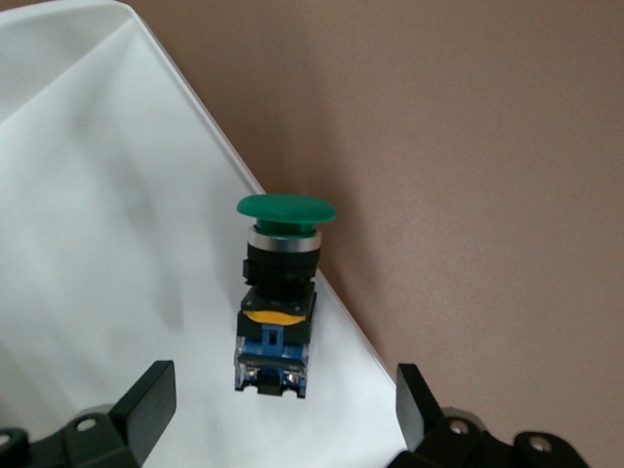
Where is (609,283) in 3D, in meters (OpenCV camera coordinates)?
(0.190, 0.031, 0.240)

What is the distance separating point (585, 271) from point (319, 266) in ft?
0.564

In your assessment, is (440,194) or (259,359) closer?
(259,359)

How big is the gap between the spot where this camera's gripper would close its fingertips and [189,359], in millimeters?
76

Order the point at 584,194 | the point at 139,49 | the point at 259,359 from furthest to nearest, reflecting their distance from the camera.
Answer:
the point at 584,194 > the point at 139,49 > the point at 259,359

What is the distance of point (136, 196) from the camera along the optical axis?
20.9cm

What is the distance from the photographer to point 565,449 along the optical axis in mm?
94

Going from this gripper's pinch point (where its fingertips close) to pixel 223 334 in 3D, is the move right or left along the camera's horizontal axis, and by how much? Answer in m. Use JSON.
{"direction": "left", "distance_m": 0.040}

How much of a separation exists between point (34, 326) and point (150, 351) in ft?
0.237

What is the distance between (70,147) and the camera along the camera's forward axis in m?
0.207

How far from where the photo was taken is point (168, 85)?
0.204m

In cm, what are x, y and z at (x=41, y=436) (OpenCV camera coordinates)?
(-16.1, 11.9, 22.1)

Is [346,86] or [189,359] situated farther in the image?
[346,86]

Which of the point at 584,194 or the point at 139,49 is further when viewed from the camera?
the point at 584,194

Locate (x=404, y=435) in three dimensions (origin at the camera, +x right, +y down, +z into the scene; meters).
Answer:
(0.032, 0.072, 0.134)

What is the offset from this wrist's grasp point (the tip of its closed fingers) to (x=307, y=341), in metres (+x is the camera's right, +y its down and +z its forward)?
(0.008, -0.019, -0.017)

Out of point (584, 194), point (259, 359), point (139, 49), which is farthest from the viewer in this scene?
point (584, 194)

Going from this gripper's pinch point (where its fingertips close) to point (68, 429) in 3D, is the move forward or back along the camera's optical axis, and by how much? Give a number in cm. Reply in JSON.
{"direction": "back", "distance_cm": 6.0}

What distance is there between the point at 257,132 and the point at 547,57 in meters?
0.183

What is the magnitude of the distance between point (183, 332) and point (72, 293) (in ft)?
0.230

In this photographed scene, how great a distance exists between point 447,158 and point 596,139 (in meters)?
0.091

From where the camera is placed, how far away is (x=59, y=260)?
0.215m

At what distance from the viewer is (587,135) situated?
9.06 inches

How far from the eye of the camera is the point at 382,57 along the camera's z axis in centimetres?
23.3

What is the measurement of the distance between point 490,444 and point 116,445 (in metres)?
0.100

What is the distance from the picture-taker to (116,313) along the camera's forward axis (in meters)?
0.216

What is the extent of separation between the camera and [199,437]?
0.690ft
